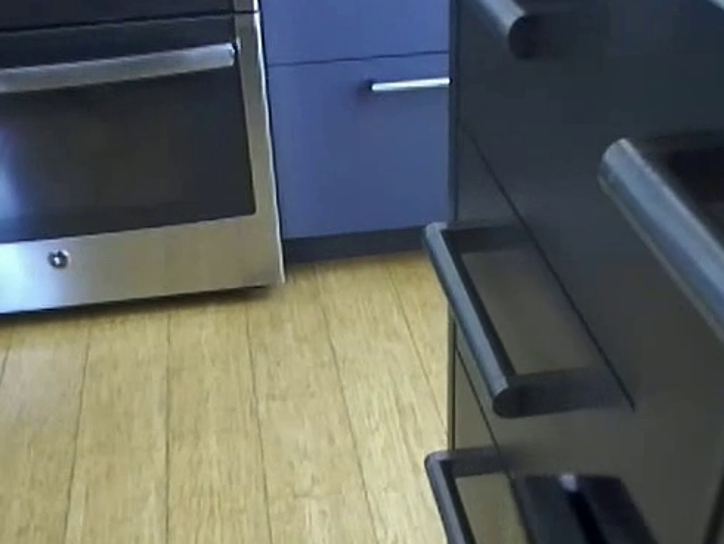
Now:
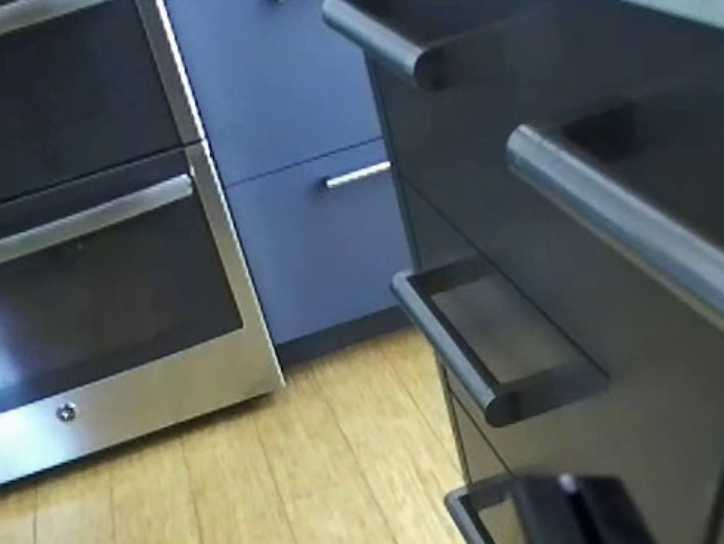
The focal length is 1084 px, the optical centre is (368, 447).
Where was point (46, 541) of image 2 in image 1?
[12, 384]
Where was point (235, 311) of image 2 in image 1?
[250, 195]
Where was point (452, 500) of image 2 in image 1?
[434, 461]
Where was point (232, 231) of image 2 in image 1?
[265, 113]
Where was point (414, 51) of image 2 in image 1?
[513, 10]
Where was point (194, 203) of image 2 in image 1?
[232, 75]
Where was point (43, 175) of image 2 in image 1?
[84, 8]
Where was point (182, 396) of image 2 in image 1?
[178, 270]
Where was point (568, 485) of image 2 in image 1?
on the gripper
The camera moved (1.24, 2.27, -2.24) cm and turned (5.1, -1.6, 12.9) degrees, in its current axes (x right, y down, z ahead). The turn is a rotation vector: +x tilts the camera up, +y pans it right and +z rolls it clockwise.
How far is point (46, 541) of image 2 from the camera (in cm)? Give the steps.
Match in image 1: (12, 384)
Lens distortion: small
Corrected for the turn = (12, 384) rotated by (-5.1, 1.6, -12.9) degrees = (50, 557)
Shift in y = 557 - 541 = 16 px
Pixels from centre = 557 - 447 = 110 px
Depth = (focal length * move down - pixels from centre * move ahead) / shift = (1084 * 2.27 - 110 * (-2.24)) / 16 = (2460.68 - (-246.4)) / 16 = 2707.08 / 16 = 169.2 cm
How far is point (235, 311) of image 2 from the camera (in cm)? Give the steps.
Match in image 1: (250, 195)
Lens distortion: small
Corrected for the turn = (250, 195) rotated by (-5.1, 1.6, -12.9) degrees = (240, 323)
Shift in y = 323 - 311 = 12 px
Pixels from centre = 323 - 447 = -124 px
Depth = (focal length * move down - pixels from centre * move ahead) / shift = (1084 * 2.27 - (-124) * (-2.24)) / 12 = (2460.68 - 277.76) / 12 = 2182.92 / 12 = 181.9 cm
